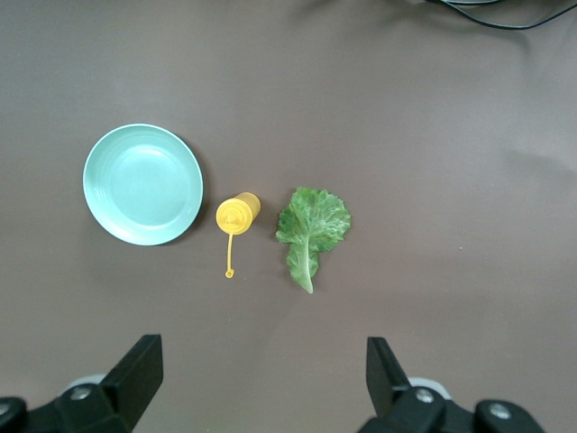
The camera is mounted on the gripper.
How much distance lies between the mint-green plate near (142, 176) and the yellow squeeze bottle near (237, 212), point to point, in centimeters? It's about 24.1cm.
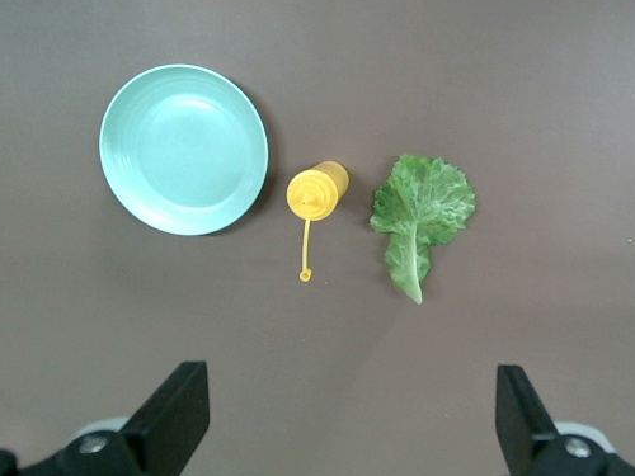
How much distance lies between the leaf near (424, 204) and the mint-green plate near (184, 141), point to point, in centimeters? It's about 29.9cm.
